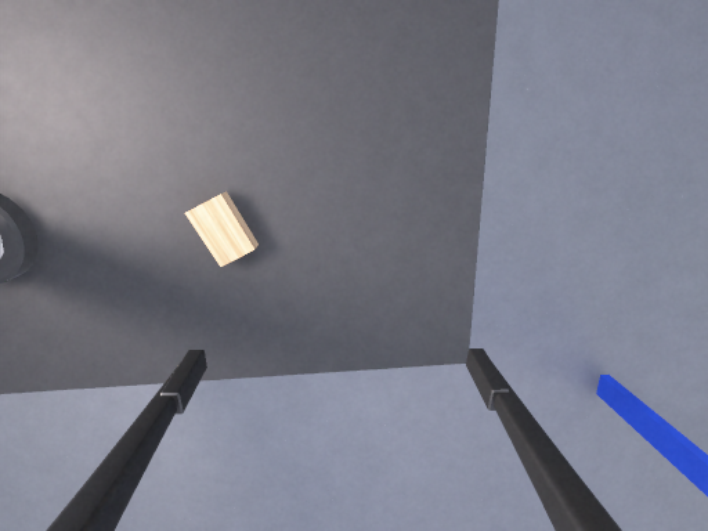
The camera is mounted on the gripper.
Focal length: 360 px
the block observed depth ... 33.4 centimeters
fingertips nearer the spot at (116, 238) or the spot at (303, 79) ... the spot at (303, 79)
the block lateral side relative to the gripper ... left
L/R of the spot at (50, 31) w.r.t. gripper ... left
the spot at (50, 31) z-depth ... 29.4 centimeters
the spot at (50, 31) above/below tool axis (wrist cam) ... up by 14.3 centimeters
